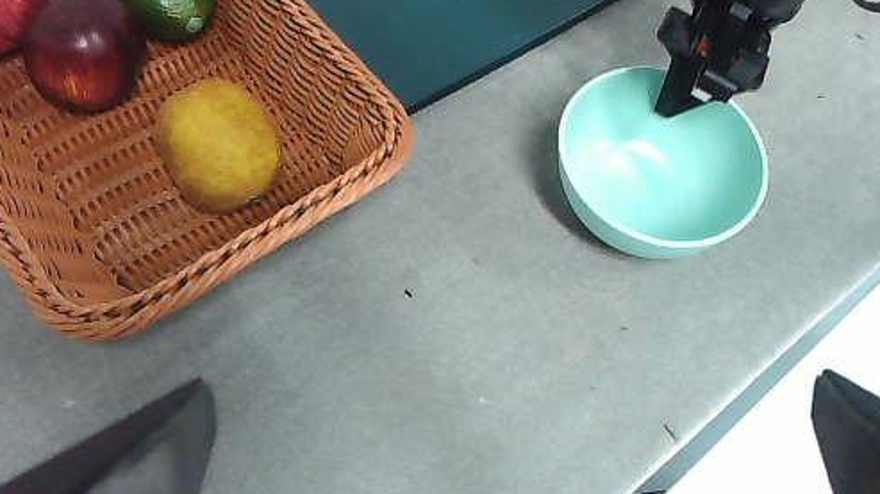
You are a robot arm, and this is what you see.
Is the basket at (41,255) beyond where the jaws end up after a 0.1 metres advance along their pointing direction? (Y/N)
Y

What distance along the pointing axis separates the jaws from the yellowish fruit at (218,143), in m? A rough figure will do.
0.29 metres

Is the tool tip left of the yellowish fruit at (218,143)? (Y/N)
N

Side offset from my fingertips to the basket at (41,255), in m? A rough figure will do.
left by 0.22 metres

